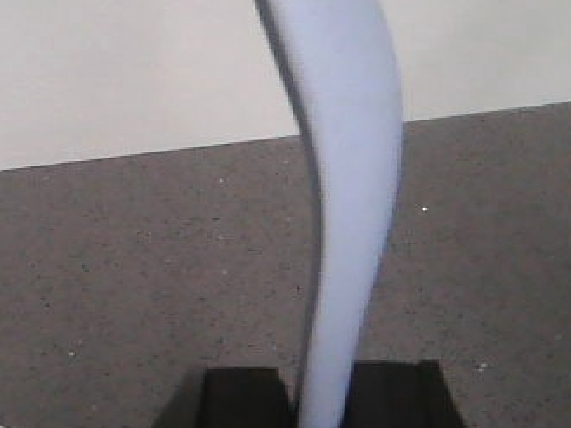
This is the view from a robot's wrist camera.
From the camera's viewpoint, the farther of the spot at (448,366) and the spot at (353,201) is the spot at (448,366).
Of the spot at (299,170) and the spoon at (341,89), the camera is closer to the spoon at (341,89).
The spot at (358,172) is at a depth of 9.2 cm.
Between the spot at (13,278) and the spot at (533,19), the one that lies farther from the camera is the spot at (533,19).
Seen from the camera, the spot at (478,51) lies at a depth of 68.2 cm.
